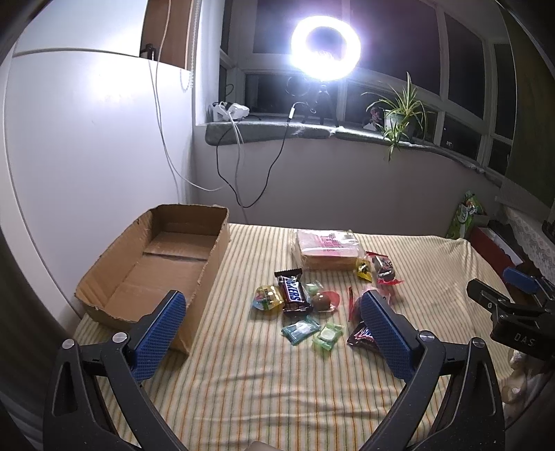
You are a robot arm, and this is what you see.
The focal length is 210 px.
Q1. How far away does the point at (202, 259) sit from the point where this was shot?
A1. 0.343 m

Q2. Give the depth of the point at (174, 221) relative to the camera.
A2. 0.402 m

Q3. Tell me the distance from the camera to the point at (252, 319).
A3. 0.258 m

